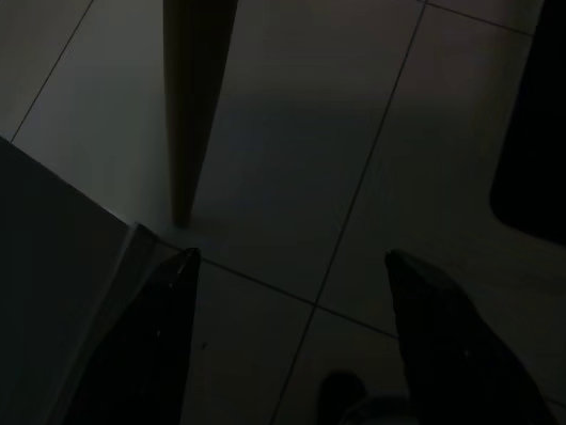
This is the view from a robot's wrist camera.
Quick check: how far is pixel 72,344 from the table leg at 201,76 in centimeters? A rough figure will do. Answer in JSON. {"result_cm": 42}
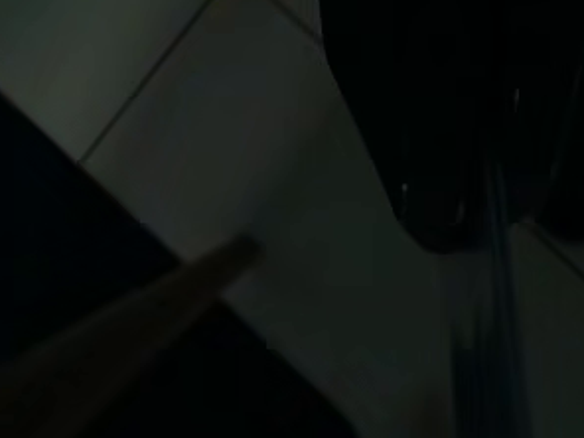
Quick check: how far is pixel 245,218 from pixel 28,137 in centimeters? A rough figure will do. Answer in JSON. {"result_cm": 21}
